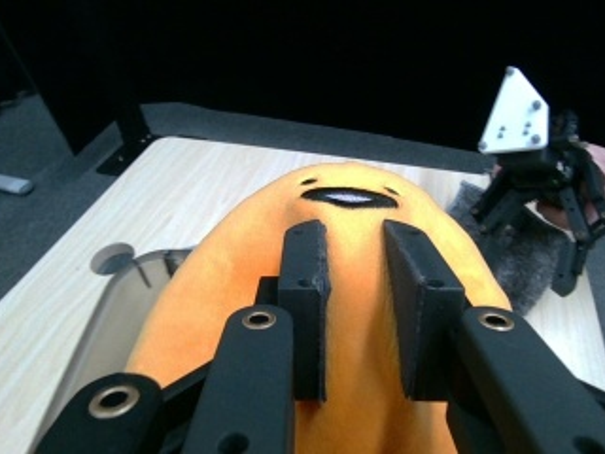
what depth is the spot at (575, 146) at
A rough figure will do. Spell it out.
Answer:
Thirty-three centimetres
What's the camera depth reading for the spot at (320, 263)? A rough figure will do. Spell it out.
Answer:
Nine centimetres
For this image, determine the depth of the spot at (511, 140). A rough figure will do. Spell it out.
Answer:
Thirty-three centimetres
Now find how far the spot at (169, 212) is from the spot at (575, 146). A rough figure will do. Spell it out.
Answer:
Forty-five centimetres
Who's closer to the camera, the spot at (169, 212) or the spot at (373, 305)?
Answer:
The spot at (373, 305)
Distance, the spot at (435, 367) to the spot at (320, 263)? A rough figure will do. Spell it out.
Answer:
Three centimetres
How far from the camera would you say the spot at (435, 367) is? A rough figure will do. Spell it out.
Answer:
Eight centimetres
